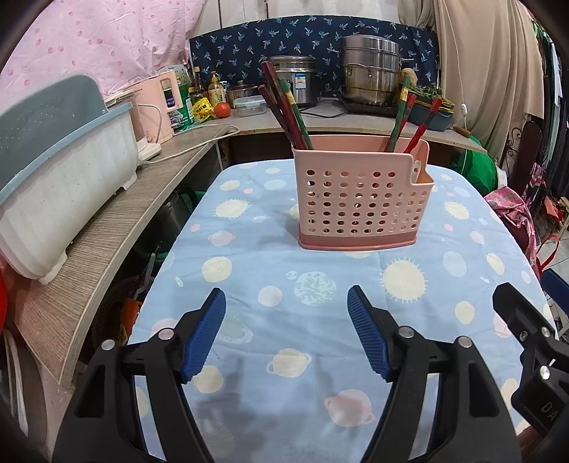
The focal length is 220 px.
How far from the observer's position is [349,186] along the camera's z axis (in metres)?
0.241

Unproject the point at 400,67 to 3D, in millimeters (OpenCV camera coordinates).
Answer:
(499, -707, 652)

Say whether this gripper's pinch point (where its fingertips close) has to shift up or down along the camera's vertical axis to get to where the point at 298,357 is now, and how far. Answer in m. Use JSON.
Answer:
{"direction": "down", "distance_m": 0.097}

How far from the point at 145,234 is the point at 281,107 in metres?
0.575

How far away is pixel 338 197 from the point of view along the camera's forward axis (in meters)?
0.254

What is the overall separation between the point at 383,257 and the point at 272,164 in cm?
37.1

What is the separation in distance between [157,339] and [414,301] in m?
0.271

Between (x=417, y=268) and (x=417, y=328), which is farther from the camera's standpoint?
(x=417, y=268)

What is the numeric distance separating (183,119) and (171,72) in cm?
22.9

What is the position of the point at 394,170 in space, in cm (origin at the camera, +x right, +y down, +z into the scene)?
(12.4, -6.9, 22.0)

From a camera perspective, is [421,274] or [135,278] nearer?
[421,274]

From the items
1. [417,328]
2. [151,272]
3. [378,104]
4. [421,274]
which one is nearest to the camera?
[417,328]

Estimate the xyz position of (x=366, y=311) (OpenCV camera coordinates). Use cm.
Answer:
(3.6, 3.5, 8.7)

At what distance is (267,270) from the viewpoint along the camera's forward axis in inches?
11.48

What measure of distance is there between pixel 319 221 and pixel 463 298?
0.768 ft

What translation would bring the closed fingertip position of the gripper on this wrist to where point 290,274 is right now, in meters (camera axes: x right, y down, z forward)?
(0.007, 0.022, 0.153)

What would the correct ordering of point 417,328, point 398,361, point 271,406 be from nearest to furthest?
point 398,361
point 271,406
point 417,328

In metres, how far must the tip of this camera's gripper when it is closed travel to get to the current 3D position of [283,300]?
0.134

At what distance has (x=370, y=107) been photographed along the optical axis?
2.538 feet

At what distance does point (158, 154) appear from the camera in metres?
0.528

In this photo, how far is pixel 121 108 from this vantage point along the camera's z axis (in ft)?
0.929

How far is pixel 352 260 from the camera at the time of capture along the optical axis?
0.289 metres

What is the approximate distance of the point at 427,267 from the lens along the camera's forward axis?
0.261 m

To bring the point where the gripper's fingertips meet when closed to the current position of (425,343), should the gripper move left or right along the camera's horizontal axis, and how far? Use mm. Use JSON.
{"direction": "right", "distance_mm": 52}

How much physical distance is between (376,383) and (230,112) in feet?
3.439

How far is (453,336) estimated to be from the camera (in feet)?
0.597

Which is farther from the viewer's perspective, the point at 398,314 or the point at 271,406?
the point at 398,314
